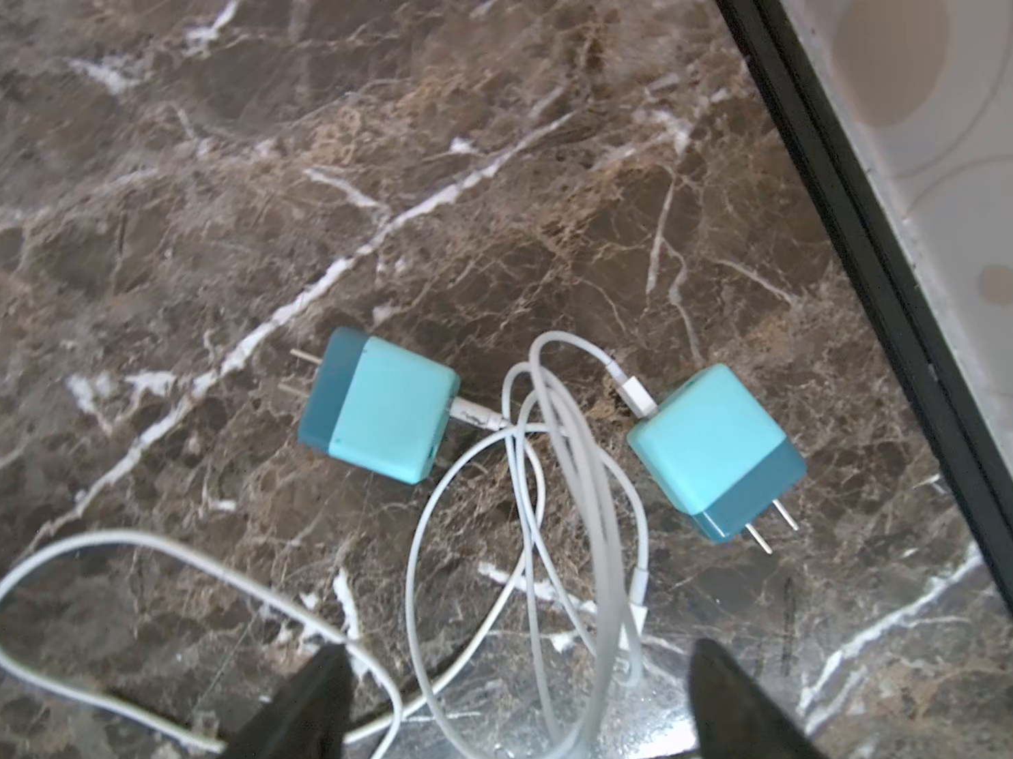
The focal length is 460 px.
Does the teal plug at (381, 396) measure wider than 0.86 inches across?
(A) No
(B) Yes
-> B
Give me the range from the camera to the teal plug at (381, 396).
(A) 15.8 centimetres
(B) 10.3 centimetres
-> A
